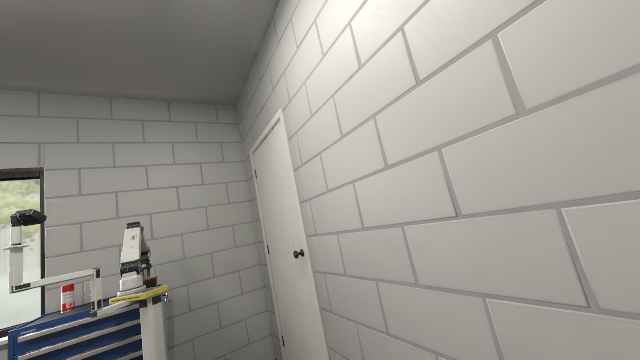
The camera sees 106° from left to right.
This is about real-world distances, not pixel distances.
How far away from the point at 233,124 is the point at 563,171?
2745mm

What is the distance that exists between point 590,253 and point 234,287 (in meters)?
2.456

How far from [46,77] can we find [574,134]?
3.047m

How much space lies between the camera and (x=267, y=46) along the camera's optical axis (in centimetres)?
188.0

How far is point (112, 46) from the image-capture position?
171.5 cm

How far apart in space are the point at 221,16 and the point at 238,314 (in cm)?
247.9

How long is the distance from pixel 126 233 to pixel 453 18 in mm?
2062

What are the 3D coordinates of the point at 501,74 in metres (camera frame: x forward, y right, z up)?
(0.612, 0.460, 0.267)

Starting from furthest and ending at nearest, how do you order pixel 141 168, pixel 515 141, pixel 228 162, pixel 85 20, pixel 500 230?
pixel 228 162
pixel 141 168
pixel 85 20
pixel 500 230
pixel 515 141

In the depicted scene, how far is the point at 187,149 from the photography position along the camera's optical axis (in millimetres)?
2431

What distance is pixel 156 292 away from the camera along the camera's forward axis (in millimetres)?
1401

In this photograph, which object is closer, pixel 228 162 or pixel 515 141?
pixel 515 141

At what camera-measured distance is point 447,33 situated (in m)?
0.715

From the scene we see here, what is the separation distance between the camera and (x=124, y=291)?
139.2 centimetres

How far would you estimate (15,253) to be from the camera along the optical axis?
1.030 m

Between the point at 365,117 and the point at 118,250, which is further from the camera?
the point at 118,250

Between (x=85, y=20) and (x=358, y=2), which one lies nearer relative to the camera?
(x=358, y=2)

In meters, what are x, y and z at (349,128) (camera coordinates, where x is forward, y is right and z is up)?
(1.131, 0.138, 0.241)

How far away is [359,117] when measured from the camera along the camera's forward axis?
3.501 feet

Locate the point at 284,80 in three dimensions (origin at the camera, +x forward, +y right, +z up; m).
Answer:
(1.674, -0.246, 0.689)

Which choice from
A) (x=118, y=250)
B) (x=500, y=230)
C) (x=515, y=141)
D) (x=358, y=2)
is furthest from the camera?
(x=118, y=250)

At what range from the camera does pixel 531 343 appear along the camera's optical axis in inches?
23.86

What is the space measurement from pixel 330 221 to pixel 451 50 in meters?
0.933
